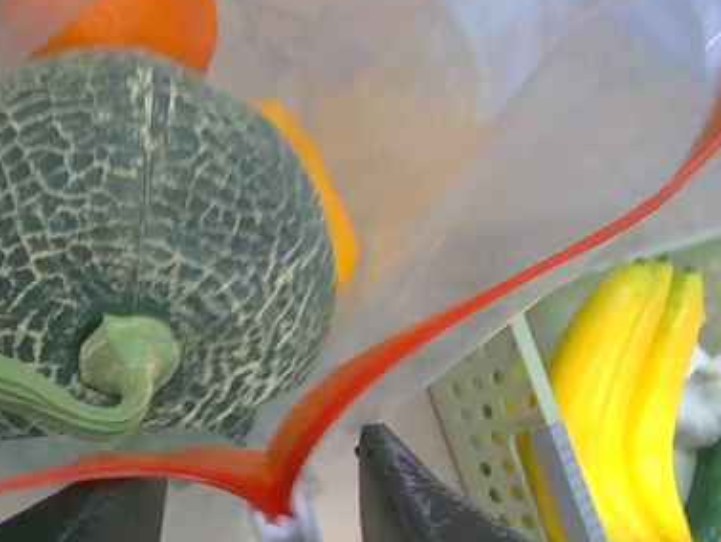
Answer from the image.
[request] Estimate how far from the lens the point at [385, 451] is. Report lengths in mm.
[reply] That's 128 millimetres.
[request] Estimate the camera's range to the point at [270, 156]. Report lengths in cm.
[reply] Depth: 20.5 centimetres.
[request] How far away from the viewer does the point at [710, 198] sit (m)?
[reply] 0.727 metres from the camera.
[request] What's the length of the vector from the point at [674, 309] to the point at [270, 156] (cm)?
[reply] Around 28.5 centimetres.
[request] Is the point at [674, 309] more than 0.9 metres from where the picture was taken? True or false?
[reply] false
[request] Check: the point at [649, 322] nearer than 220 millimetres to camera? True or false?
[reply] false
